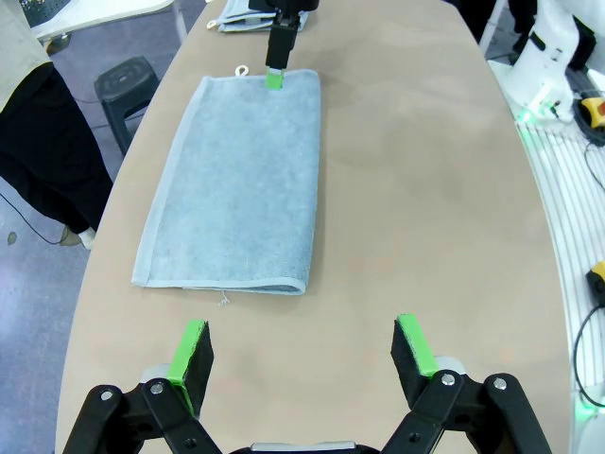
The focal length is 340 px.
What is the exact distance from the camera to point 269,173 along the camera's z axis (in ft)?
1.373

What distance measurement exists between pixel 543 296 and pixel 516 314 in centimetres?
5.2

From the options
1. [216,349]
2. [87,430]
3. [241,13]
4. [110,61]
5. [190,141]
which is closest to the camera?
[87,430]

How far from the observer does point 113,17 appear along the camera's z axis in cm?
68.9

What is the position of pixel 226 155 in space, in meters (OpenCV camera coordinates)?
(-0.097, -0.101, 0.432)

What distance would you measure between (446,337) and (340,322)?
11.5 cm

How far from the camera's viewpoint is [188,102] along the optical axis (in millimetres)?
485

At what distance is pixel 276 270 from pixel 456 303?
20.0cm

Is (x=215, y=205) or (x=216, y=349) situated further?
(x=215, y=205)

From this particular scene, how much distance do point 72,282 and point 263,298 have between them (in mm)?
1357

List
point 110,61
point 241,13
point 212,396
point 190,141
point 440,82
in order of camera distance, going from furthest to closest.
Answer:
point 110,61
point 241,13
point 440,82
point 190,141
point 212,396

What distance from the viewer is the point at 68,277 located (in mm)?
1286

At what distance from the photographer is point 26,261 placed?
1.314 m

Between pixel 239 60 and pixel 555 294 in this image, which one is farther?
pixel 239 60

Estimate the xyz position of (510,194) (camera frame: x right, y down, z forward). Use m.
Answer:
(0.289, -0.054, 0.410)

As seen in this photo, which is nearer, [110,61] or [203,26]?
[203,26]

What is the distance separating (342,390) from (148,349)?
203 millimetres

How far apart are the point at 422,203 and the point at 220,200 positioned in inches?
9.62

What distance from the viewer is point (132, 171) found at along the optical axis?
42.7 centimetres

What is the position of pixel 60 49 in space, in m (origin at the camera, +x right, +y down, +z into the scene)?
(-2.176, -1.666, 2.231)

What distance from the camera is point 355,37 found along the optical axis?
1.854 ft

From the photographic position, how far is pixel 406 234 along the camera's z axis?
0.383 m

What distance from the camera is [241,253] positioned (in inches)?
14.60
